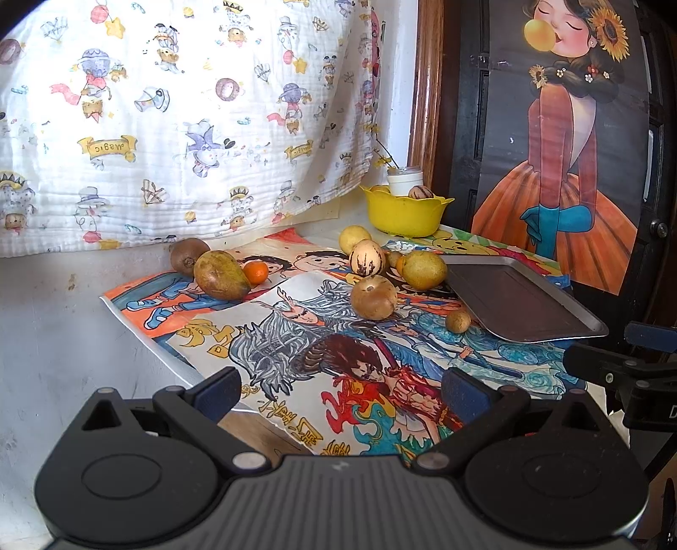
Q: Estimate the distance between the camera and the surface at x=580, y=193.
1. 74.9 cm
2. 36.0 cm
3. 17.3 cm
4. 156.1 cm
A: 1
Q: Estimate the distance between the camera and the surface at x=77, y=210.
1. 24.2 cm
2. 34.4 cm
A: 1
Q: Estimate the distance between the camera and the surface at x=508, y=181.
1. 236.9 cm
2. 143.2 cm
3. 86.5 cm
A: 3
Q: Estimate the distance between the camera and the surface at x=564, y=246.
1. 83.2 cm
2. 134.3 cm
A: 1
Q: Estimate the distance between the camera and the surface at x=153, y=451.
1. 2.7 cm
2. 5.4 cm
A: 2
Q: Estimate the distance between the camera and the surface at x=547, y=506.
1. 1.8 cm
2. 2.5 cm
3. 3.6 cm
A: 3
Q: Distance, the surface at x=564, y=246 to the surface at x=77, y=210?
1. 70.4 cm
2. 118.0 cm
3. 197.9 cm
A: 2
